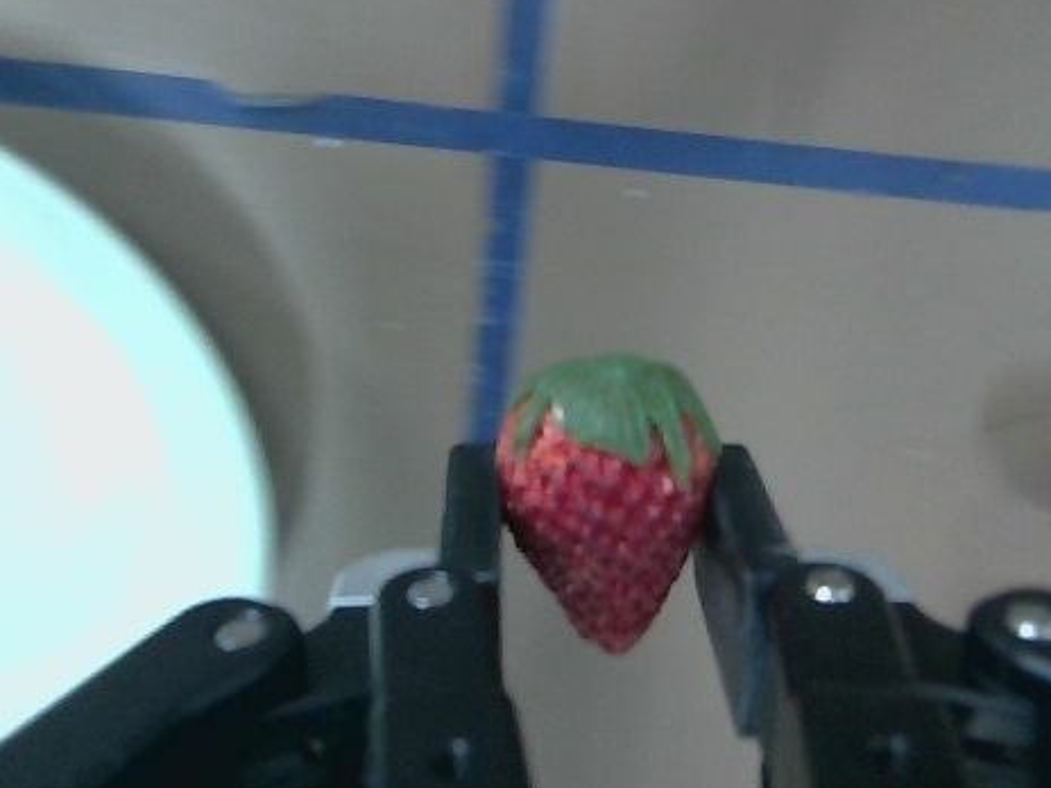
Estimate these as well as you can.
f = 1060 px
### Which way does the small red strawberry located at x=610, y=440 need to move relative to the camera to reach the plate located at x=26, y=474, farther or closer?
farther

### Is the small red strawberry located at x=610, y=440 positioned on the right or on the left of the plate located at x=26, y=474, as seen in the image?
right

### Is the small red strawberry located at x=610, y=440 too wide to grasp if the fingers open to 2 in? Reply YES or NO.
NO

